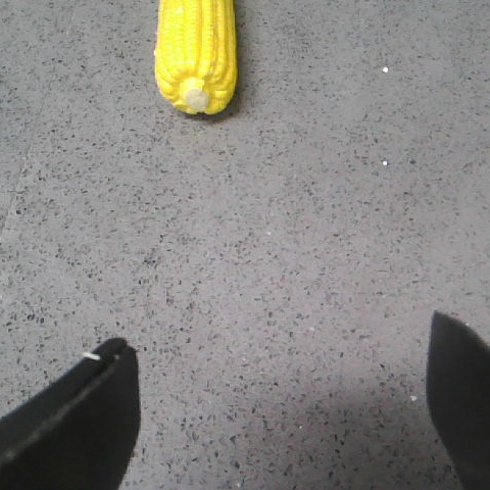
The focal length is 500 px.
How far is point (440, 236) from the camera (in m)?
0.29
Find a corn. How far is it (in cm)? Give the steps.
Position in the image: (196, 35)
Endpoints: (155, 57), (236, 57)
Apparent size = 236 − 155 = 81 px
Real size ≈ 4.8 cm
Depth = focal length × real size / apparent size = 500 × 4.8 / 81 = 29.6 cm
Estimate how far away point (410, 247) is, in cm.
28.2
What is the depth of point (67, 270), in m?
0.27
